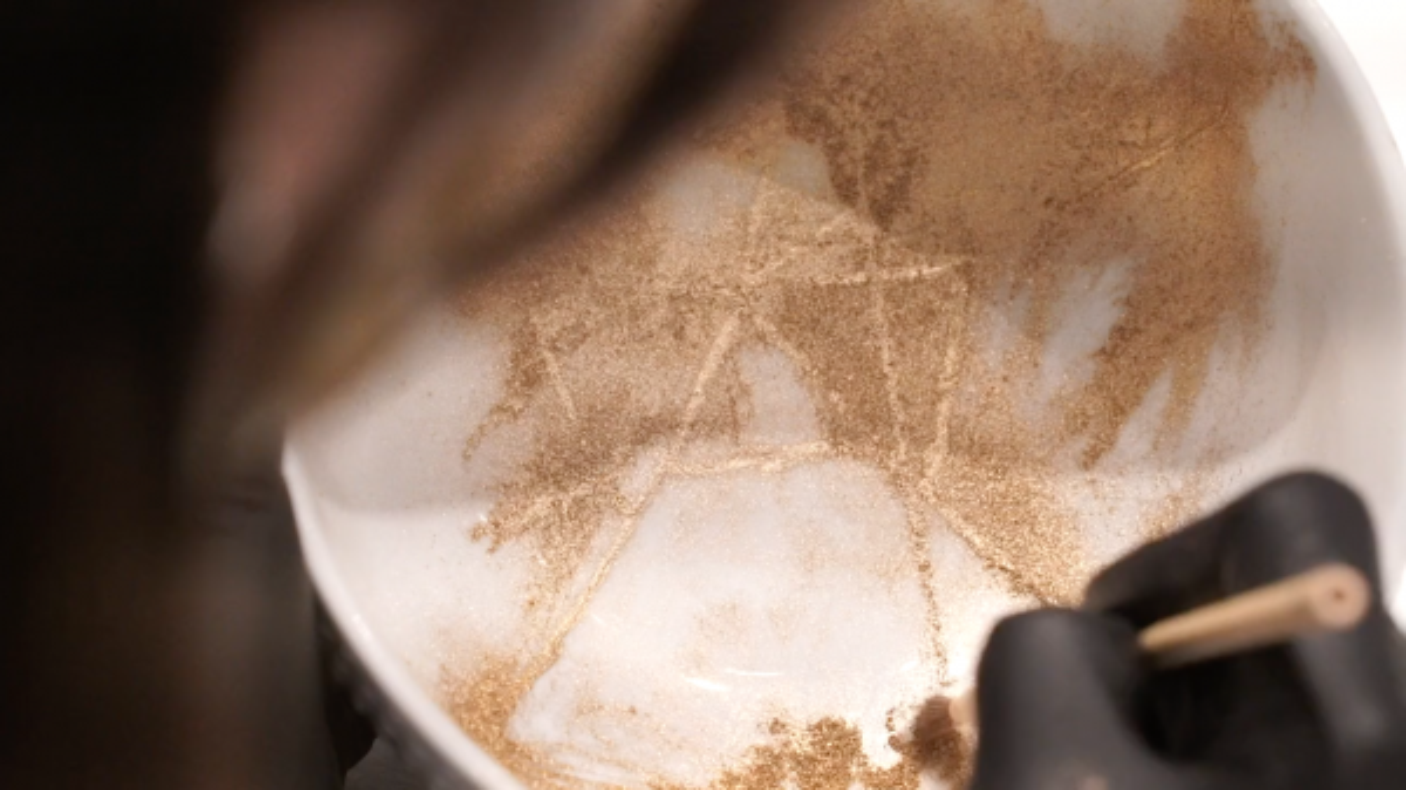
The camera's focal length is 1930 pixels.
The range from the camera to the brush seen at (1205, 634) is 295mm.
